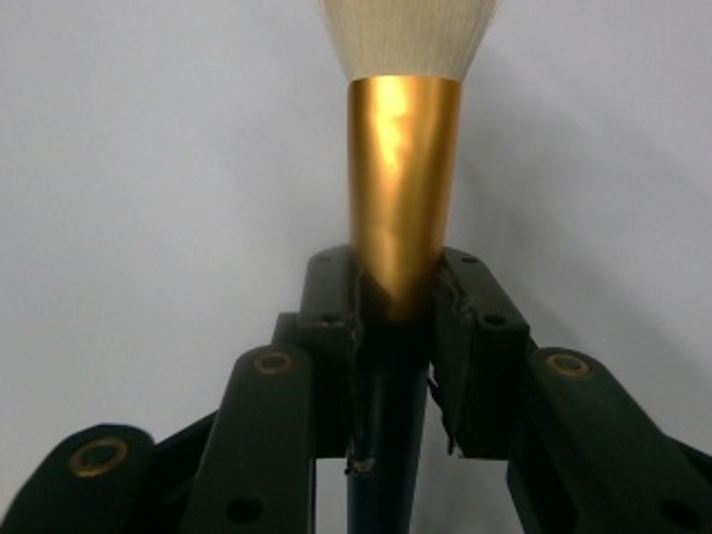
Of the surface at (43,452) and the surface at (56,32), which lies nearer to the camera? The surface at (43,452)
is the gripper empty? no
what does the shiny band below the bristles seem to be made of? metal
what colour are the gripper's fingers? black
Give me the depth of the surface at (321,332). 2.9 inches
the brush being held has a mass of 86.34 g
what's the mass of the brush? 86.34 g
What's the camera depth reading for the makeup brush located at (403,190)? 3.3 inches
